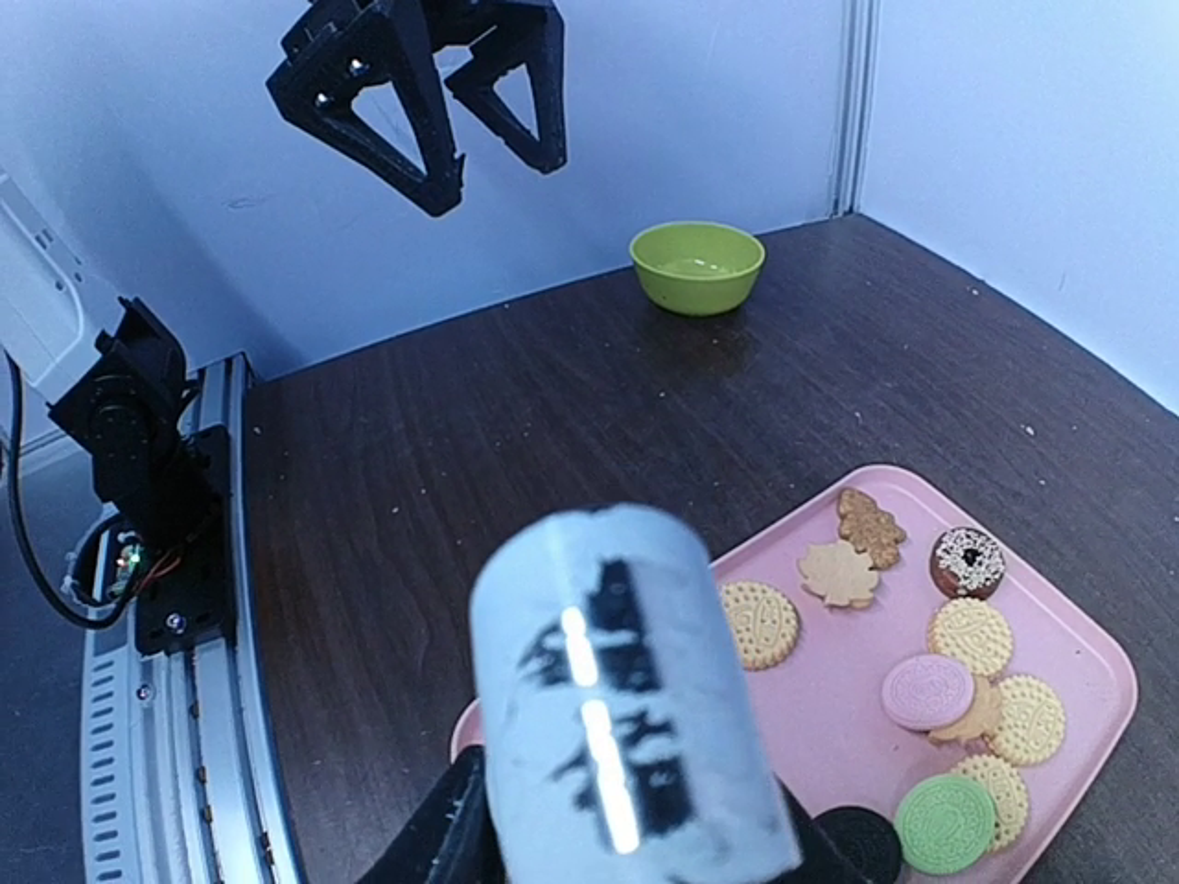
Input: Scanning sideways across the image, starting from which edge, right or left, would the brown leaf-shaped cookie at pixel [874, 533] turn up later?
Output: left
Input: Holding which one near the lens would still let the robot see more of the scene, the green bowl at pixel [706, 284] or the brown leaf-shaped cookie at pixel [874, 533]?
Output: the brown leaf-shaped cookie
Input: If the brown leaf-shaped cookie at pixel [874, 533] and the green bowl at pixel [706, 284] were moved into a crowded drawer, which would need the smaller clear patch, the brown leaf-shaped cookie at pixel [874, 533] or the green bowl at pixel [706, 284]?
Output: the brown leaf-shaped cookie
